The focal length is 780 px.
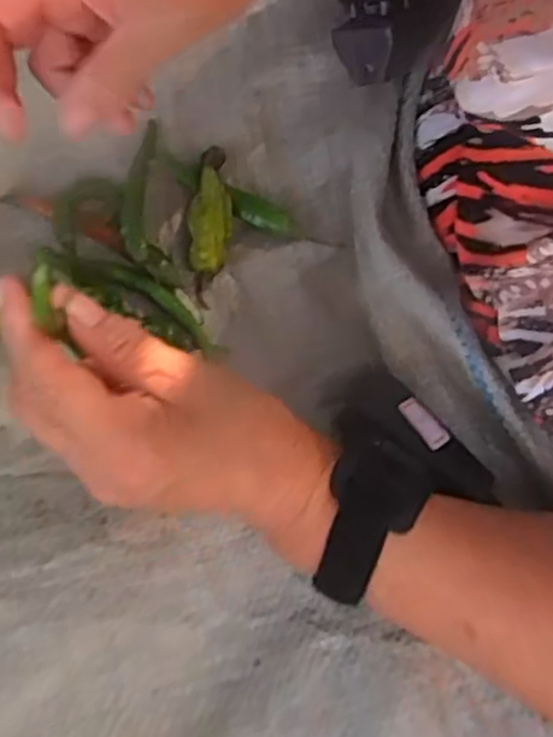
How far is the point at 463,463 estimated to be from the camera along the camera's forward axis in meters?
0.37

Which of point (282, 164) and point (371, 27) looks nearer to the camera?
point (371, 27)

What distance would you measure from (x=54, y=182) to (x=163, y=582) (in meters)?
0.21

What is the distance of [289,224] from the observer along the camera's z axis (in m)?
0.40

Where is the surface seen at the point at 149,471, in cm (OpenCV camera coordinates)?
(-4.6, 3.5, 28.9)

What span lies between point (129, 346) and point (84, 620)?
0.14m

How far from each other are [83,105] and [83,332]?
88 mm

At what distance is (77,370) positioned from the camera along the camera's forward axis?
0.930ft

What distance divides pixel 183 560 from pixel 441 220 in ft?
0.66

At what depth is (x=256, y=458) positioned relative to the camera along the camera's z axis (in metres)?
0.31

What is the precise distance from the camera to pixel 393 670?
37.4cm

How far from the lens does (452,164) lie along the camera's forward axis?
0.37 meters

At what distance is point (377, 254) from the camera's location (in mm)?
370

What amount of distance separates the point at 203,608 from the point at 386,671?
8.4 cm

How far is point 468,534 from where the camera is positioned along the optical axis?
332 mm

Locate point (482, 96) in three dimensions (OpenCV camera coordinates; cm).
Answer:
(8.4, -11.1, 31.0)

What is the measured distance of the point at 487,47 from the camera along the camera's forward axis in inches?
11.63

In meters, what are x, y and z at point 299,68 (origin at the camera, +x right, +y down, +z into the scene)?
(0.013, -0.166, 0.411)

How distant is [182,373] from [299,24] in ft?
0.74
